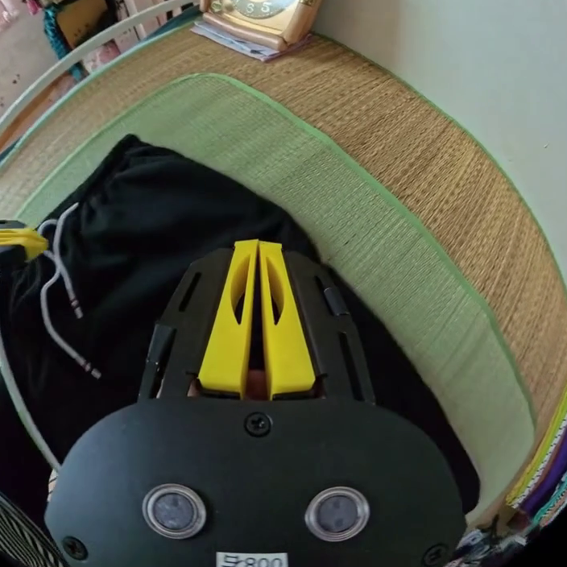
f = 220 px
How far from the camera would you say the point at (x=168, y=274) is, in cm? Around 19.5 centimeters
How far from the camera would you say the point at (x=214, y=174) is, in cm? Around 21.2 centimeters
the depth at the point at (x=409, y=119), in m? Around 0.253 meters
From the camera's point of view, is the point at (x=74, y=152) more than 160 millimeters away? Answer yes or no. Yes
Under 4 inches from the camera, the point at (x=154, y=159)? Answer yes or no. No
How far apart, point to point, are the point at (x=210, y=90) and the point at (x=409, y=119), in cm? Around 30.7 centimeters
